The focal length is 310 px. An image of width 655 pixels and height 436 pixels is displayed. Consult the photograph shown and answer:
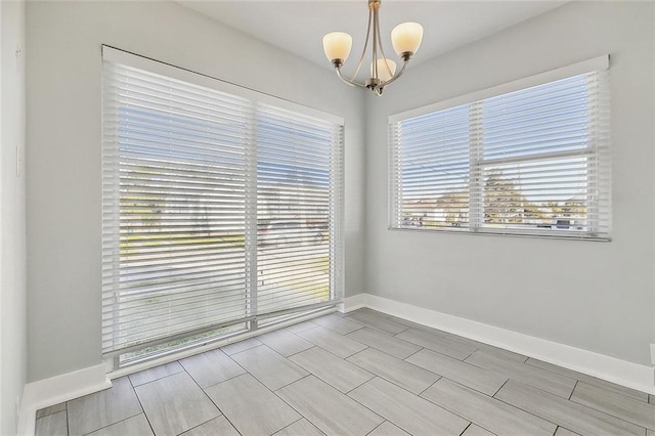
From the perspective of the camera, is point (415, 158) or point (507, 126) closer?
point (507, 126)

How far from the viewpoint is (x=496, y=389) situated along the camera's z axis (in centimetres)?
203

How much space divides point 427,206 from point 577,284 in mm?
1393

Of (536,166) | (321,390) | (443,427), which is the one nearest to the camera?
(443,427)

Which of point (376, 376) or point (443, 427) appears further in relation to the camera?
point (376, 376)

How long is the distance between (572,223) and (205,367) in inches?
117

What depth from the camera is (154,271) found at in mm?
2285

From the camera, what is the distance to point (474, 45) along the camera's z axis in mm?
2859

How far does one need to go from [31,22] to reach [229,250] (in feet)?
6.24

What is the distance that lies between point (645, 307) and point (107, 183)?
370 centimetres

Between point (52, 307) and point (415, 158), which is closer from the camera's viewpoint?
point (52, 307)

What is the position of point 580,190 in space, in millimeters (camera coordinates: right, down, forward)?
(1881, -201, 2293)

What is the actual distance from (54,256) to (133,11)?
174cm

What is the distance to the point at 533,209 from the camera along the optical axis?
251 centimetres

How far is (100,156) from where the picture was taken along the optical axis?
6.72 ft

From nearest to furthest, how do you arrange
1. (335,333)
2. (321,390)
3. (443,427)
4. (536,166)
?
(443,427) < (321,390) < (536,166) < (335,333)

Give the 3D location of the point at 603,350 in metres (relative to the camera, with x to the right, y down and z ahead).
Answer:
(1.97, 0.95, 2.20)

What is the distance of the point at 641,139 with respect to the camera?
81.0 inches

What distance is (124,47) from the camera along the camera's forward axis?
214 centimetres

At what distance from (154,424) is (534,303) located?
2.80m

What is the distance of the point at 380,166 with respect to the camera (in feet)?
12.1

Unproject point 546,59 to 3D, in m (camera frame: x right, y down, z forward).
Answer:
(1.73, -1.25, 2.45)

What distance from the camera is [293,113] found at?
10.3 feet
